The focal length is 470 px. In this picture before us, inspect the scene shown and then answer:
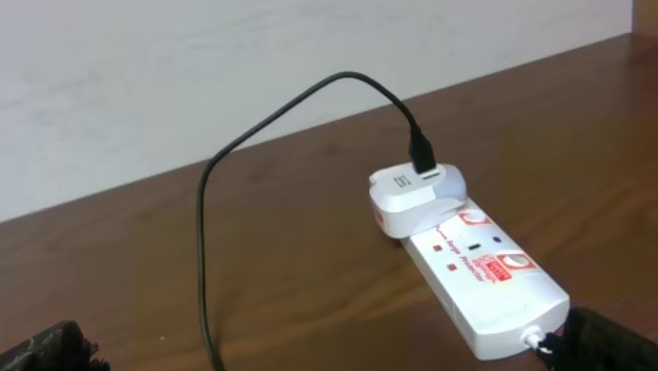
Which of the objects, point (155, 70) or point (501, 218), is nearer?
point (501, 218)

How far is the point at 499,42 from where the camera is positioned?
63.3cm

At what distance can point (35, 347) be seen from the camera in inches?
3.06

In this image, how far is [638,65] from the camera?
56.9cm

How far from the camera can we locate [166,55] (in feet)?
1.790

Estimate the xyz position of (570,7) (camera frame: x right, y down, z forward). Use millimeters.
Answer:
(321, -236, 632)

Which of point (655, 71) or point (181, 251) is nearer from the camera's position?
point (181, 251)

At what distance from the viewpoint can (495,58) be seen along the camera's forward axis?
0.643 meters

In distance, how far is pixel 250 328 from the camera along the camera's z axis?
0.340 m

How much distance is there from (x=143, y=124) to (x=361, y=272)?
36.2cm

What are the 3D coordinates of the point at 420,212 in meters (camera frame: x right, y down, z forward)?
(0.066, 0.020, 0.342)

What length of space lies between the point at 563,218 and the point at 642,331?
11.1cm

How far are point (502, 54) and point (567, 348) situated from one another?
620mm

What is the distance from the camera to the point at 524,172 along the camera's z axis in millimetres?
431

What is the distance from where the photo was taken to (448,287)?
0.983 ft

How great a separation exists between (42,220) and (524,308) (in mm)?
557

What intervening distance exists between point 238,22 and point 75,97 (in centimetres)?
21.3

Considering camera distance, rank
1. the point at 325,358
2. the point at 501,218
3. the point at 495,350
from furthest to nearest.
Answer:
the point at 501,218, the point at 325,358, the point at 495,350

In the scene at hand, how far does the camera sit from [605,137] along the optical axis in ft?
1.476

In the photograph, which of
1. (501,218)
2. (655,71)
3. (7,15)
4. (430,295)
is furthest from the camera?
(655,71)

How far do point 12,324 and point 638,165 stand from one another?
0.565 metres

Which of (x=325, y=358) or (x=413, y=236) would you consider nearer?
(x=325, y=358)

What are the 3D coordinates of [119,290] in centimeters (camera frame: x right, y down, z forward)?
(-18.9, 9.5, 41.3)
